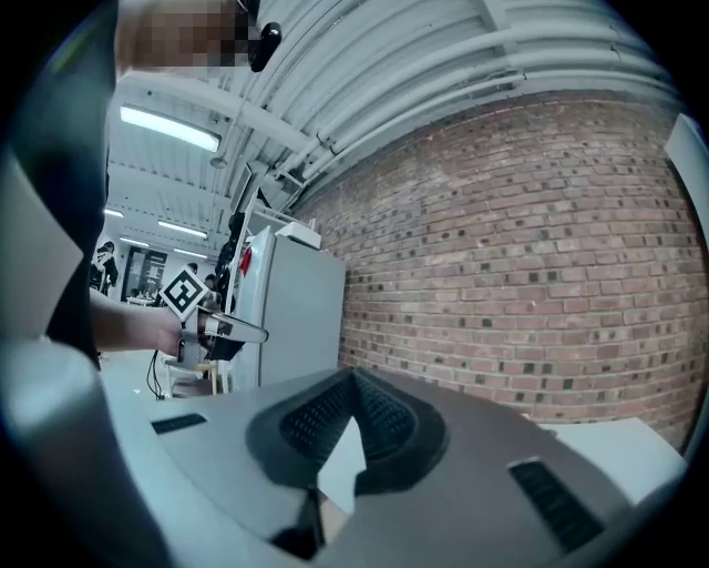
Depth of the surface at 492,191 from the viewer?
62.1 cm

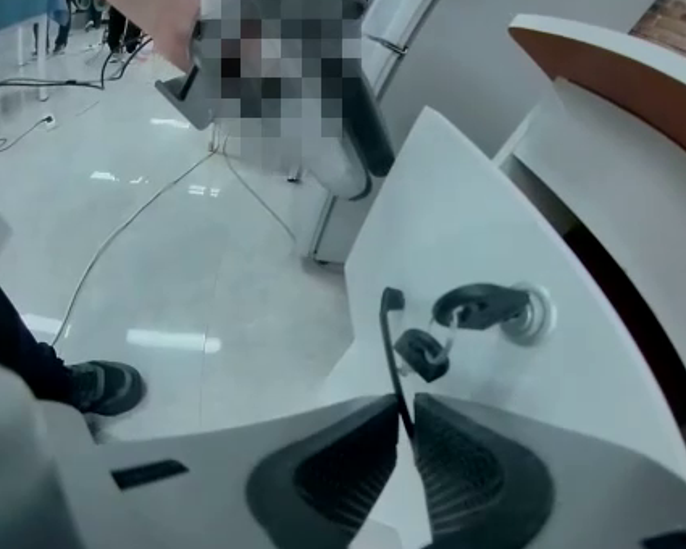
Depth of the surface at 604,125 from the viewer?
7.7 cm

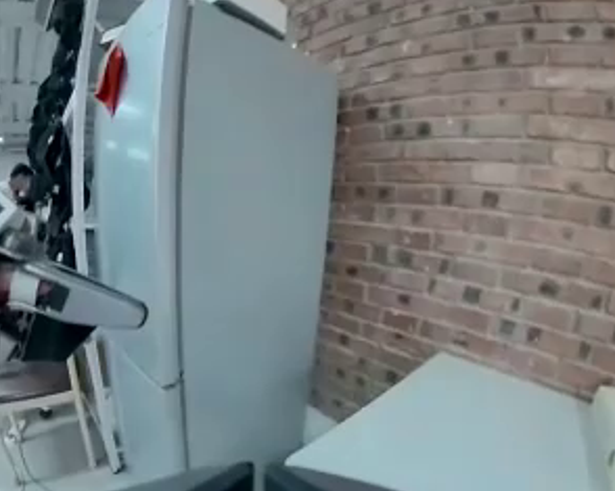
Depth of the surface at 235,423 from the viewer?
77.3 cm

